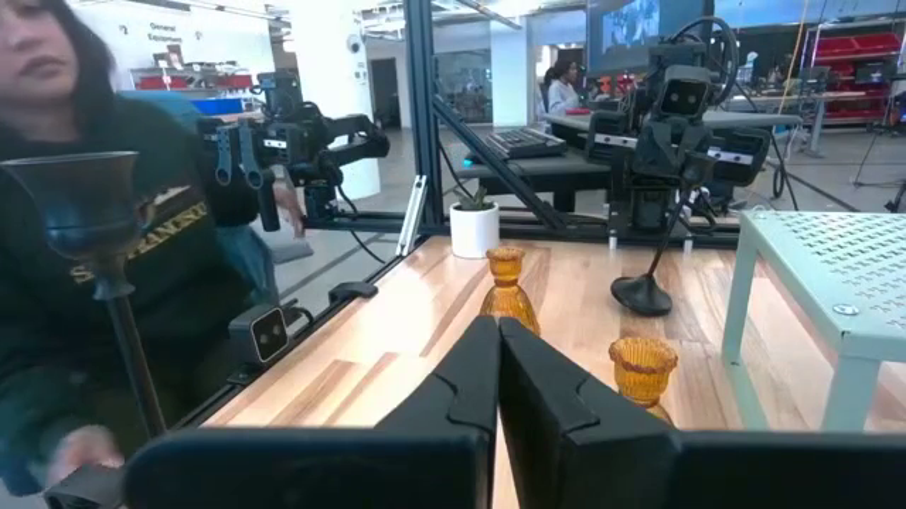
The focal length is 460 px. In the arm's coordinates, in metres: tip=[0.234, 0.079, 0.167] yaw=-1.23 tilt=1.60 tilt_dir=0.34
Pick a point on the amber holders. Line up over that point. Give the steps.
Amber holders: pixel (644, 371)
Spot straight below the gripper: below the image
Offset right in the image ≈ 0.094 m
Offset up in the image ≈ 0.134 m
Image right, in the arm's axes = (cos(yaw), sin(yaw)) = (cos(-1.23), sin(-1.23)) = (0.334, -0.942)
Image up, in the arm's axes = (-sin(yaw), cos(yaw)) = (0.942, 0.334)
Move = offset right × image right + offset up × image up = 0.094 × (0.334, -0.942) + 0.134 × (0.942, 0.334) = (0.158, -0.044) m
New position = tip + move = (0.234, 0.079) + (0.158, -0.044) = (0.392, 0.035) m
Distance to move = √(0.158² + (-0.044)²) = 0.164 m
Already lined up (within 0.02 m)? 0.164 ≥ 0.02, so no
